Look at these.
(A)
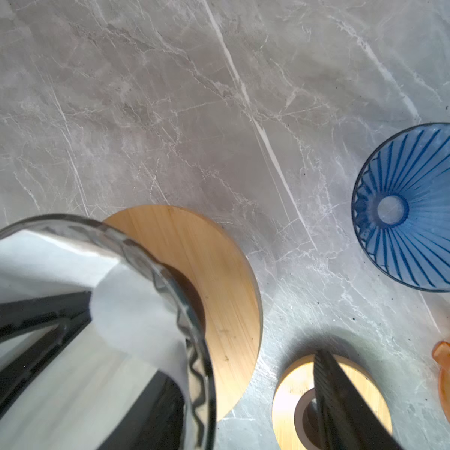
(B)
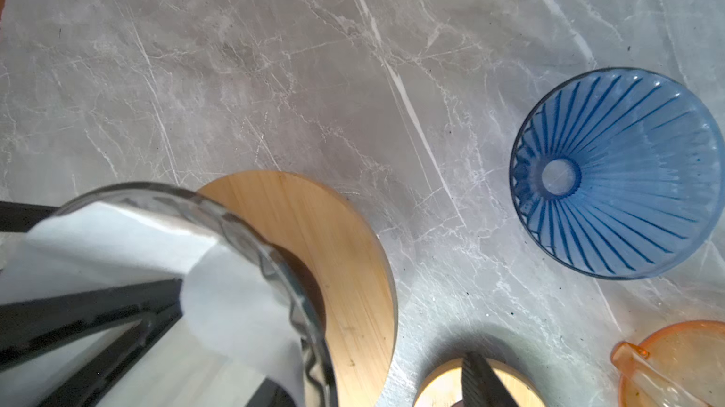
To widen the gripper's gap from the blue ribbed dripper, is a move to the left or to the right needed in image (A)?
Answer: left
